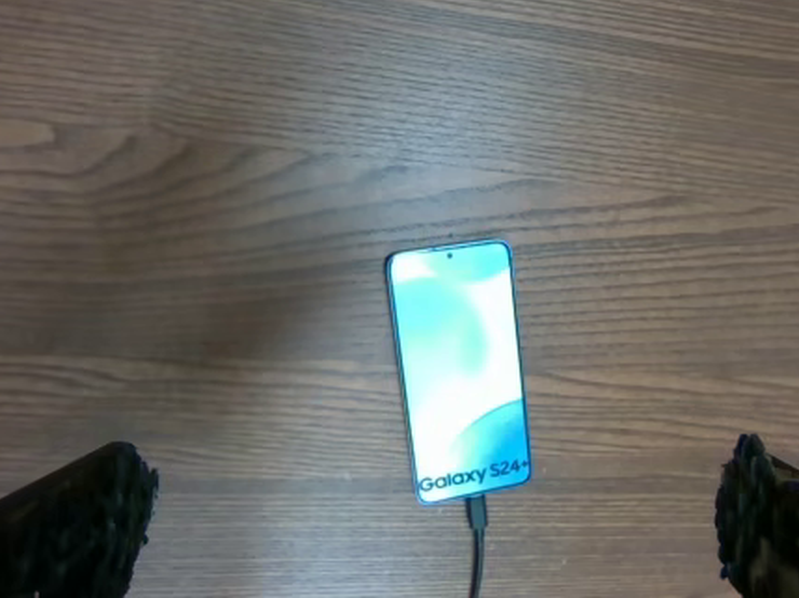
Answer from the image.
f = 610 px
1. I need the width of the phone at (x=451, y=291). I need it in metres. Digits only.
0.074
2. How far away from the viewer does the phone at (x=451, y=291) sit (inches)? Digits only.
14.2
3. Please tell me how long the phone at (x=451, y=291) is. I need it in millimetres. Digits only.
157
